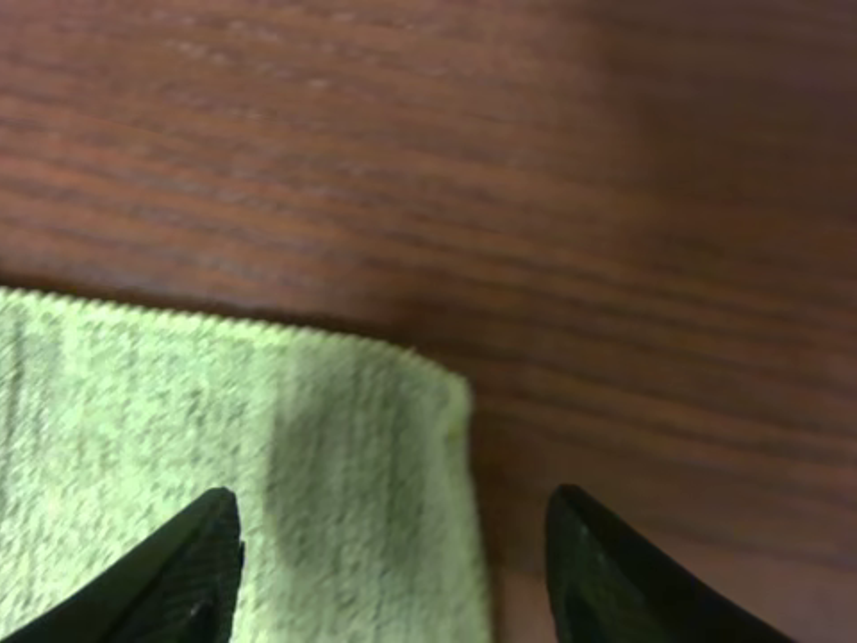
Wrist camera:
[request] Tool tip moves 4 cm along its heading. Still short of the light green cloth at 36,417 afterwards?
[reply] No
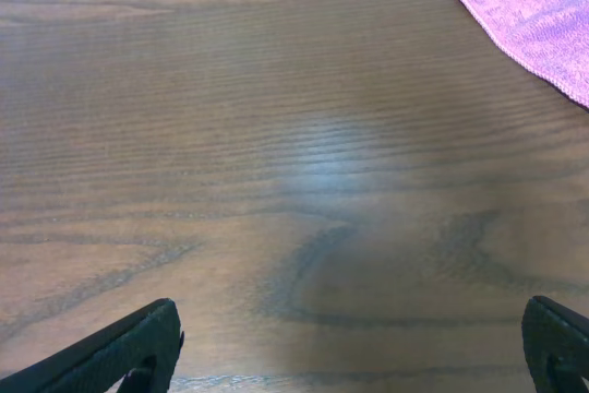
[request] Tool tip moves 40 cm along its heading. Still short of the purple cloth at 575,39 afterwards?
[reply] No
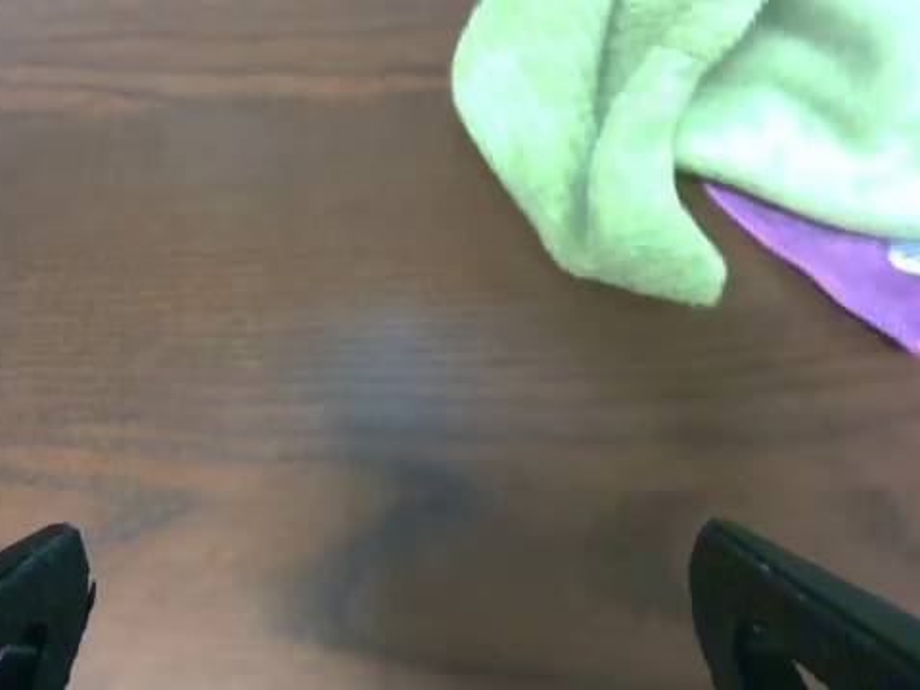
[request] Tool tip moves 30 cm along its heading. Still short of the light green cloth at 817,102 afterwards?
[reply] No
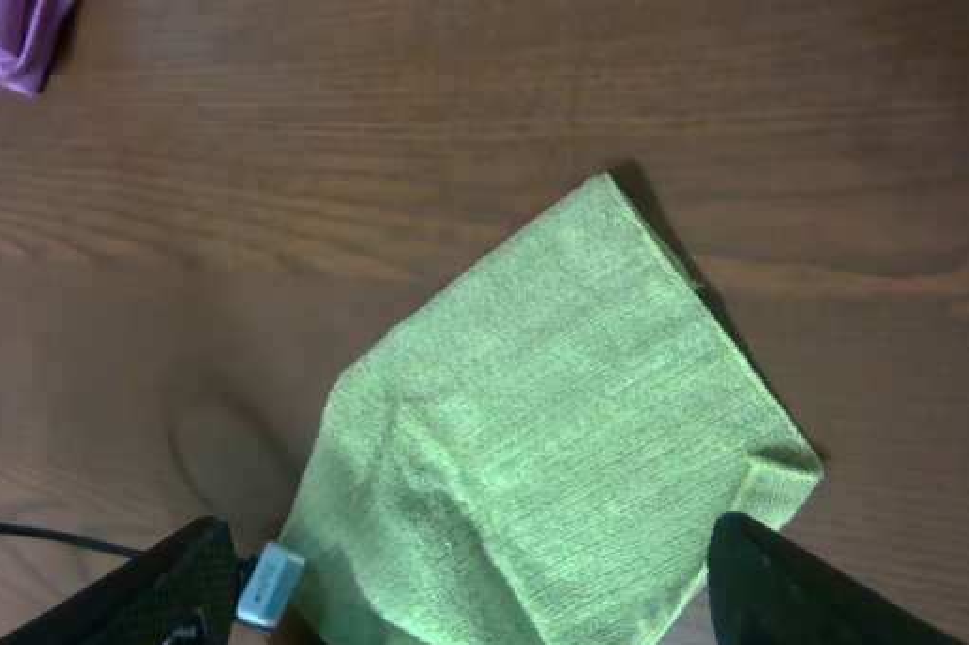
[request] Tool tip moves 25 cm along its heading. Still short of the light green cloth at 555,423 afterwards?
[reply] No
